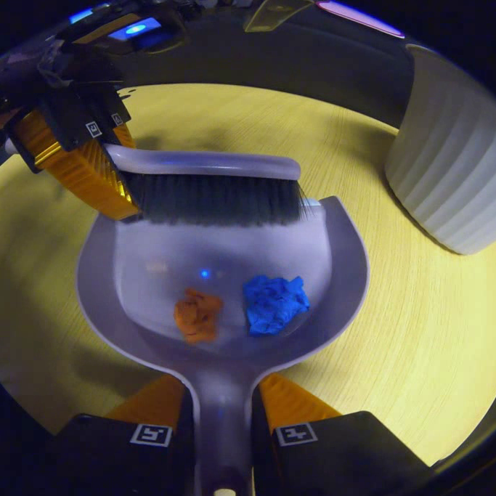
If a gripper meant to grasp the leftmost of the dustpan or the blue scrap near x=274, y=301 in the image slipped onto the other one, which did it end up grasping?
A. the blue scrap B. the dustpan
A. the blue scrap
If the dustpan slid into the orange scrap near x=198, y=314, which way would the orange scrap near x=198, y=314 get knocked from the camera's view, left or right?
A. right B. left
A. right
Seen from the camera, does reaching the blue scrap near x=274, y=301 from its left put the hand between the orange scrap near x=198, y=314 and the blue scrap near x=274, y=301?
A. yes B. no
A. yes
